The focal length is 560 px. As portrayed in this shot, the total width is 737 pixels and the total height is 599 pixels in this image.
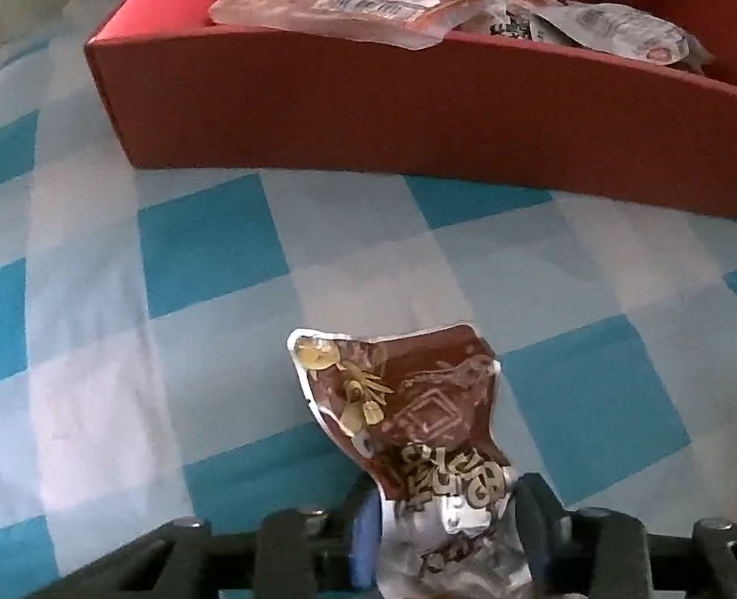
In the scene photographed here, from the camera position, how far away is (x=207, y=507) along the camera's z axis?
161 millimetres

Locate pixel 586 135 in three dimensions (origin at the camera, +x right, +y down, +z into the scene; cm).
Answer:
(7.9, -6.3, 19.2)

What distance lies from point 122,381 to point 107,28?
0.443 ft

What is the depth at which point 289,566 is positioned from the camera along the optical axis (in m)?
0.079

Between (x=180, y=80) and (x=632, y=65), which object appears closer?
(x=632, y=65)

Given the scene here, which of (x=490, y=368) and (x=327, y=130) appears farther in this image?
(x=327, y=130)

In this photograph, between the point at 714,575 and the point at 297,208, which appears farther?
the point at 297,208

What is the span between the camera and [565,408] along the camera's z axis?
6.87 inches

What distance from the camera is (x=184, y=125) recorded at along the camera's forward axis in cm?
21.1

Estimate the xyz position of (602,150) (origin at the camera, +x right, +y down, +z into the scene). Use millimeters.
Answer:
(88, -59, 197)

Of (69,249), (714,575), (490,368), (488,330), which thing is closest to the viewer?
(714,575)

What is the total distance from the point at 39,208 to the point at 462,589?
0.770ft

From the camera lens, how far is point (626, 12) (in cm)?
24.5

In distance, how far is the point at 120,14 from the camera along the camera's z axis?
0.635 ft

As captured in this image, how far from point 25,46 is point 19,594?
1.115ft

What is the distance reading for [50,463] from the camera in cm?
16.8

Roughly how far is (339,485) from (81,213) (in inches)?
6.42

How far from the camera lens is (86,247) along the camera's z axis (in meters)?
0.213

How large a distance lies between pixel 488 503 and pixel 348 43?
14.9 cm

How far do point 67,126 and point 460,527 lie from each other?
266 mm

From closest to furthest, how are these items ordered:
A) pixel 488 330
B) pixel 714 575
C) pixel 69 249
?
pixel 714 575, pixel 488 330, pixel 69 249

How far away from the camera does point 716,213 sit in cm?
21.3

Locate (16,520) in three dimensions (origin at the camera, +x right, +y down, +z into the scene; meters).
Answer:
(-0.128, 0.072, 0.158)
